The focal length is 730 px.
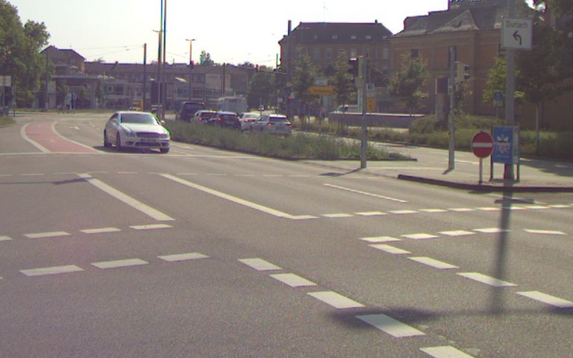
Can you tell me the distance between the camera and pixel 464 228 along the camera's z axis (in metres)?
9.78

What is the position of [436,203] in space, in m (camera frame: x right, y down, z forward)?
(2.34, 0.35, 12.31)

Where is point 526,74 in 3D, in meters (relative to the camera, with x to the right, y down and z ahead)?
(10.95, -4.75, 35.47)

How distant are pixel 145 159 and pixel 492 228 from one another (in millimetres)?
10489

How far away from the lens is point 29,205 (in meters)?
9.62

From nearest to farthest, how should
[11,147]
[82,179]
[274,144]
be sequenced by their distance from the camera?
[82,179] → [11,147] → [274,144]

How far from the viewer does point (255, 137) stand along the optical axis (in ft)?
91.4

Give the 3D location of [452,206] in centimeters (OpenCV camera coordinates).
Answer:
(250, 38, 1191)

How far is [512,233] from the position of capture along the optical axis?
959 cm

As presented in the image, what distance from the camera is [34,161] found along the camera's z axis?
1678 cm

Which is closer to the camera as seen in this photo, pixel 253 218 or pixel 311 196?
pixel 253 218

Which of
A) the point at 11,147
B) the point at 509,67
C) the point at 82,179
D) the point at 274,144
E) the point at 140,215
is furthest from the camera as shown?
the point at 509,67

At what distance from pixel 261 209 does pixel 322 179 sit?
5332 millimetres

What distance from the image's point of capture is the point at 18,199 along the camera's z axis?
405 inches

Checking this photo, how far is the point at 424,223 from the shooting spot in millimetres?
10051

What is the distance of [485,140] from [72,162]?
954cm

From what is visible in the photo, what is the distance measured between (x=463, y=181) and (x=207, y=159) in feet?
20.8

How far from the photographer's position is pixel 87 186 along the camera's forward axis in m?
12.1

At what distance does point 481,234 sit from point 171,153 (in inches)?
530

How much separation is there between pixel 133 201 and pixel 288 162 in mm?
10116

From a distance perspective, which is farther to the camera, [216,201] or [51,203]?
[216,201]

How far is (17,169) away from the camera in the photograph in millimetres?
14802

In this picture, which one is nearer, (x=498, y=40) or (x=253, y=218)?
(x=253, y=218)
